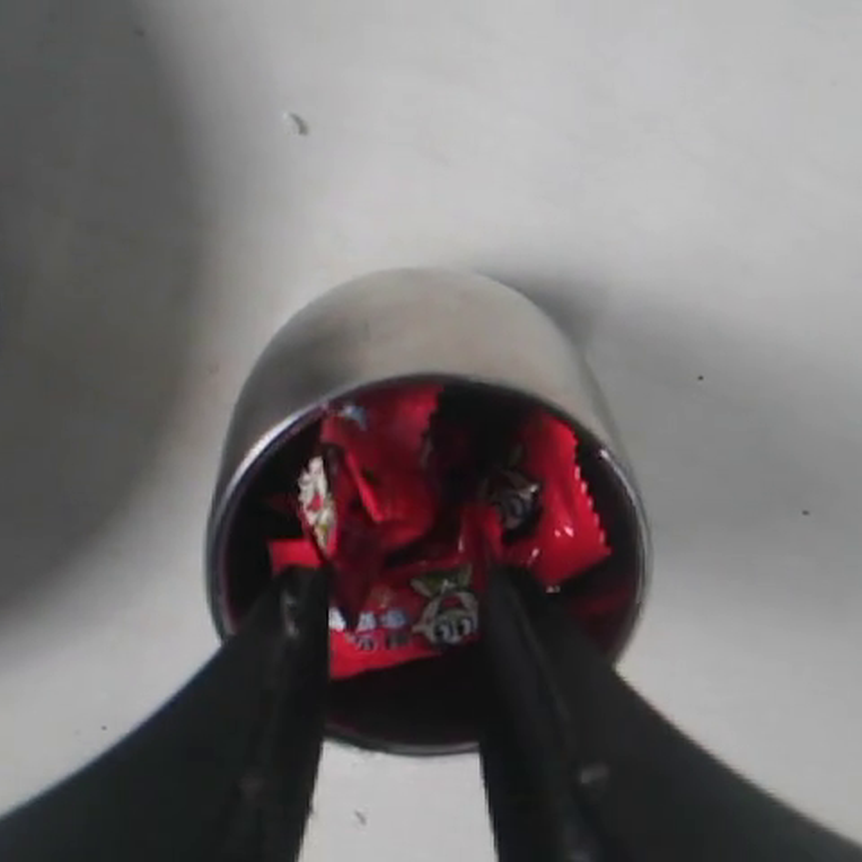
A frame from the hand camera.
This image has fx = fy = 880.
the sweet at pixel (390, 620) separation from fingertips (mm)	22
